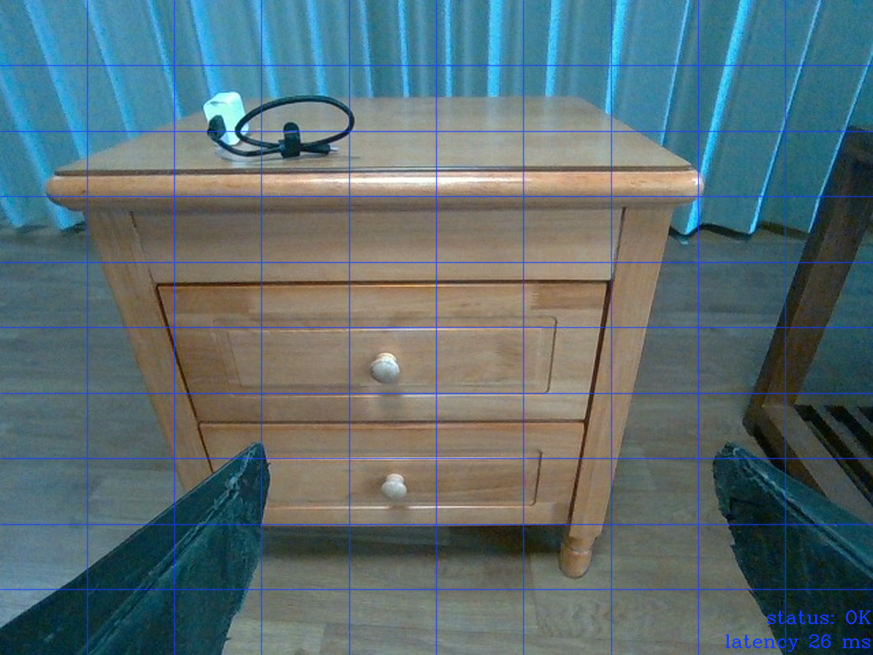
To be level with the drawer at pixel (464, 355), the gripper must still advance 13.0 inches.
